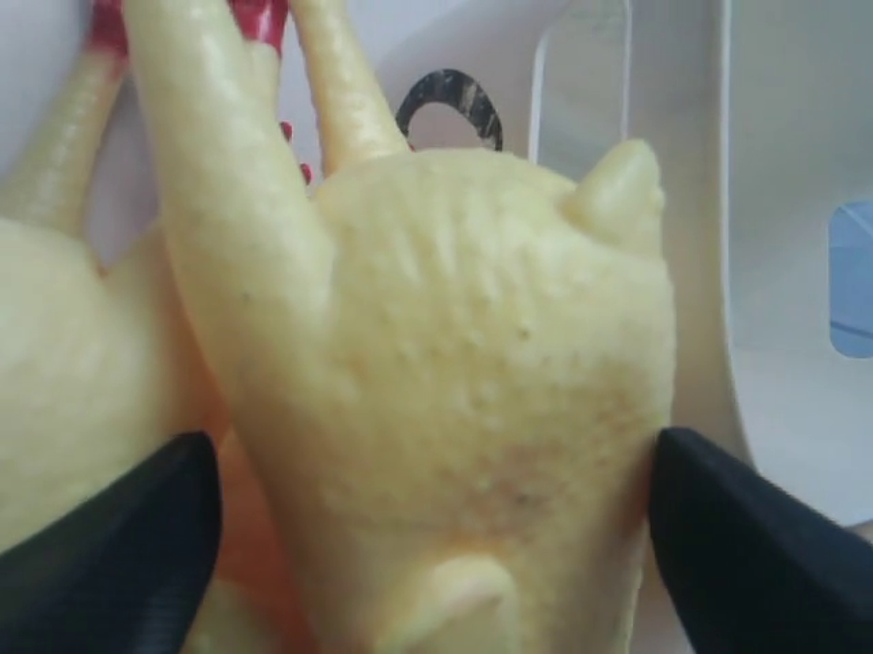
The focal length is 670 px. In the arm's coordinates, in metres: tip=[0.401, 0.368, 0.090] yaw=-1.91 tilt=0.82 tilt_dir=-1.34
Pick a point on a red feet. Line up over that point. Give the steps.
Red feet: at (259, 27)
Spot straight below the gripper: (431, 477)
Gap right in the image ~ -0.009 m
Gap up in the image ~ 0.095 m
Image right, in the arm's axes = (cos(yaw), sin(yaw)) = (cos(-1.91), sin(-1.91)) = (-0.333, -0.943)
Image up, in the arm's axes = (-sin(yaw), cos(yaw)) = (0.943, -0.333)
Move = gap right * image right + gap up * image up = -0.009 * (-0.333, -0.943) + 0.095 * (0.943, -0.333) = (0.093, -0.023) m
Target = tip + move = (0.401, 0.368) + (0.093, -0.023) = (0.494, 0.345) m
Length of the move = sqrt(0.093**2 + (-0.023)**2) = 0.096 m
Lined up before the move (within 0.02 m)? 0.096 >= 0.02, so no
